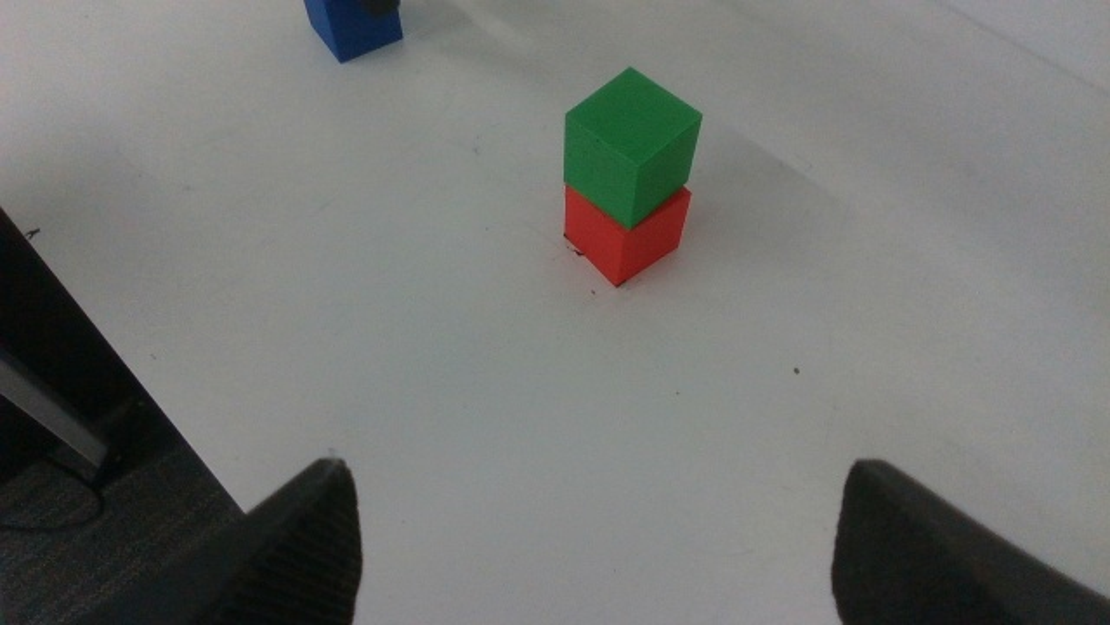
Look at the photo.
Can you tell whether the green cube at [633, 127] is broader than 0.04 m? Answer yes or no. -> yes
